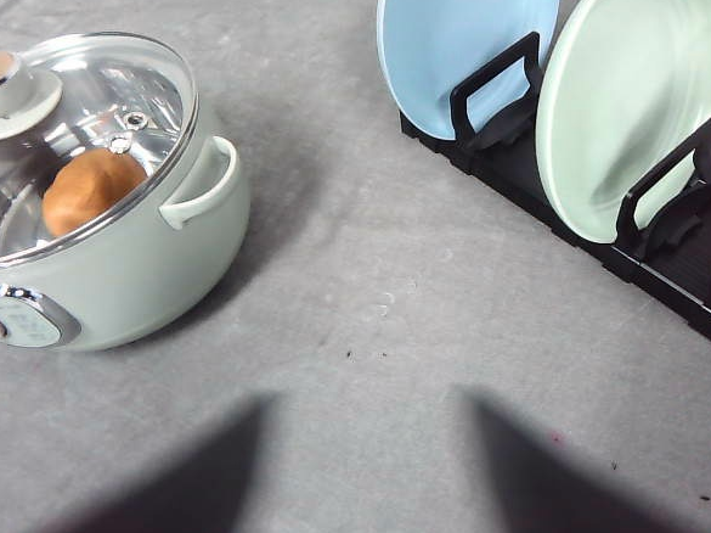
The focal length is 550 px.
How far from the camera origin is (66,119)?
501mm

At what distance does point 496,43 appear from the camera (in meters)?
0.51

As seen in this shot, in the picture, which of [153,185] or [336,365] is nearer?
[153,185]

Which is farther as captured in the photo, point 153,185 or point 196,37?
point 196,37

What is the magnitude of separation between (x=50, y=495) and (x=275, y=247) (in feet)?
0.83

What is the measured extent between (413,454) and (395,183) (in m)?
0.25

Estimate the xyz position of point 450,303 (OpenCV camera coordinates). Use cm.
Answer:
(7.5, 2.9, 43.4)

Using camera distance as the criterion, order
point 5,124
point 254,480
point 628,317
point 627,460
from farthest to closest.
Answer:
1. point 628,317
2. point 5,124
3. point 627,460
4. point 254,480

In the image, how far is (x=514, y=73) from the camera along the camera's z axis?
0.51m

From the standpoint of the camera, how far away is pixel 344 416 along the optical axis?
0.39 m

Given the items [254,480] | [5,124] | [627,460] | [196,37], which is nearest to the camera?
[254,480]

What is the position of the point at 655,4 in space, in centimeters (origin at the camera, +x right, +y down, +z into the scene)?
(20.9, -18.2, 38.1)

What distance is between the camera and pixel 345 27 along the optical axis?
26.37 inches

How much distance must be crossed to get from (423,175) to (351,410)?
0.768 feet

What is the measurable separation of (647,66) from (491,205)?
0.15 meters

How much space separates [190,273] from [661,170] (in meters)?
0.35

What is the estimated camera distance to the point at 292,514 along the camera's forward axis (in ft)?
1.20

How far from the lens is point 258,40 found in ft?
2.24

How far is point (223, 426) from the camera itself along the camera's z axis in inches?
16.00

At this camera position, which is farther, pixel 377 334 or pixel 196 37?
pixel 196 37

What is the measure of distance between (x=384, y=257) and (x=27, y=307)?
0.867 ft

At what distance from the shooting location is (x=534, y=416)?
0.38m

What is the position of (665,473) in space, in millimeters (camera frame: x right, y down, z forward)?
(195, 131, 342)
